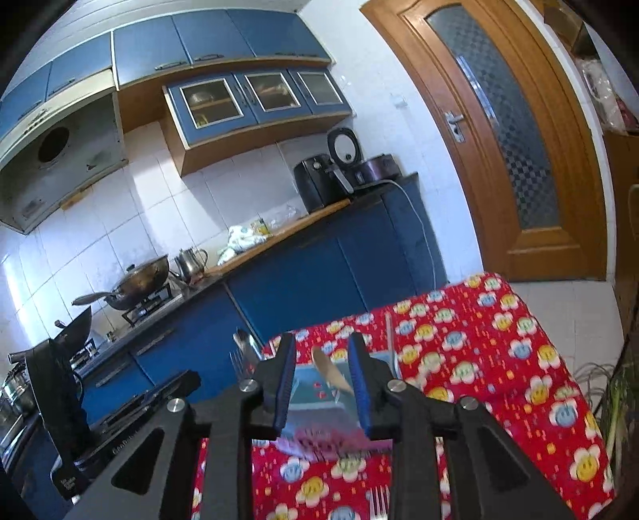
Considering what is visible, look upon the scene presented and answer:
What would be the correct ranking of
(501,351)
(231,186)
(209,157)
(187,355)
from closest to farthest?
(501,351)
(187,355)
(209,157)
(231,186)

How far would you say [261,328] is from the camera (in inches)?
30.93

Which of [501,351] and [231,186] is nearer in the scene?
[501,351]

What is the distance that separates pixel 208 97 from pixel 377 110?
39.20 inches

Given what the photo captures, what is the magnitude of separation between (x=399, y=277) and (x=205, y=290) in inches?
36.65

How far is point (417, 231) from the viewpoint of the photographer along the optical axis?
4.352ft

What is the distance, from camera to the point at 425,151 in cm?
120.4

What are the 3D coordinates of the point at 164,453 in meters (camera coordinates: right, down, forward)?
(-0.044, 0.050, 0.045)

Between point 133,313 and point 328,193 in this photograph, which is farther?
point 328,193

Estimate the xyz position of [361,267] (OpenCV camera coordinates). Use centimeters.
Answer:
(18.0, -4.5, 105.6)

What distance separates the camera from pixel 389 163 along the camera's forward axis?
128.3cm

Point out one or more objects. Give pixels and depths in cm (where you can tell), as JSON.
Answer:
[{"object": "wooden spoon", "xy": [333, 374], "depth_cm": 24.6}, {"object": "fork", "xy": [378, 501]}]

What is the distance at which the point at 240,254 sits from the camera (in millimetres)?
815

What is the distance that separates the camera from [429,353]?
332mm

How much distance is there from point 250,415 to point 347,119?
1.780 m

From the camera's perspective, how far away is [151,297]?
0.796 m

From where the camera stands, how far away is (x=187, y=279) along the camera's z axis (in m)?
1.013

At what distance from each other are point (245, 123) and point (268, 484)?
49.12 inches
